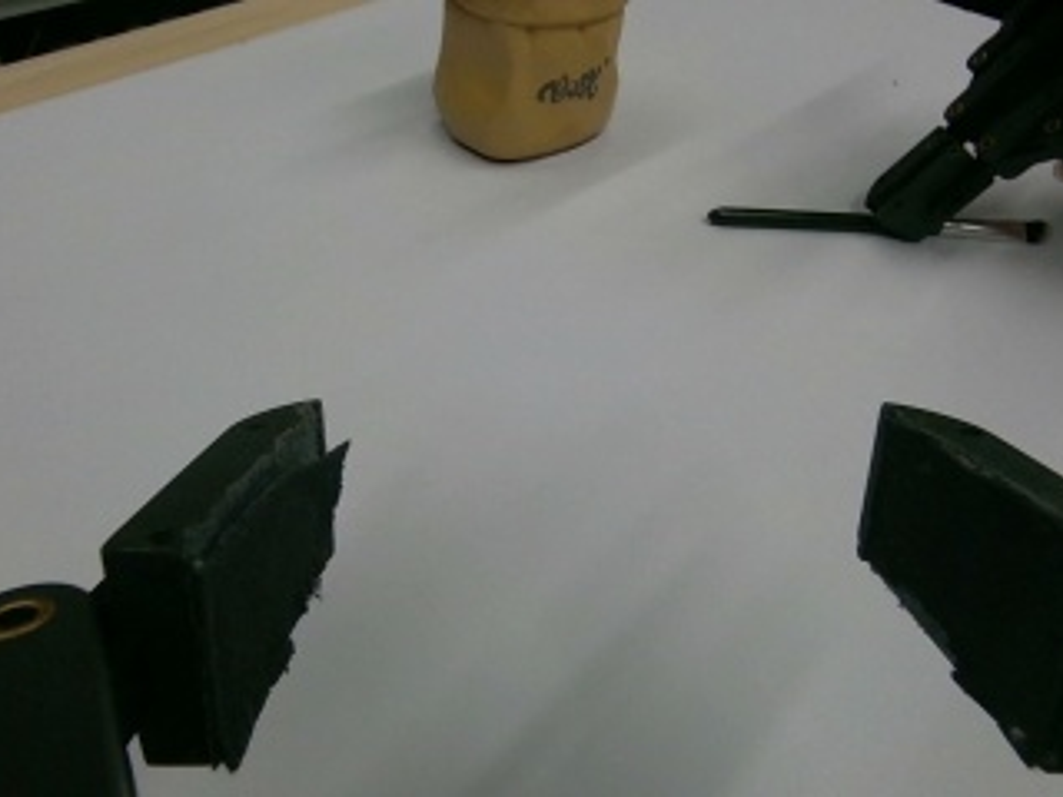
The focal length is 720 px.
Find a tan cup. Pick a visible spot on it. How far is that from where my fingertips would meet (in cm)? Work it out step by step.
Where the fingertips would meet: at (596, 446), depth ~ 11.4 cm
Tan cup: at (526, 61), depth ~ 29.0 cm
Ahead = object depth - fingertip depth = 29.0 - 11.4 = 17.6 cm
Right of the fingertips ~ -1.3 cm
Down from the fingertips ~ -14.4 cm
Straight-line distance = sqrt(ahead**2 + right**2 + down**2) = sqrt(17.6**2 + (-1.3)**2 + (-14.4)**2) = 22.8 cm
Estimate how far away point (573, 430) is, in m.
0.23
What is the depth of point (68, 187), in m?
0.29
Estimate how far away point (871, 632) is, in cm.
19.1
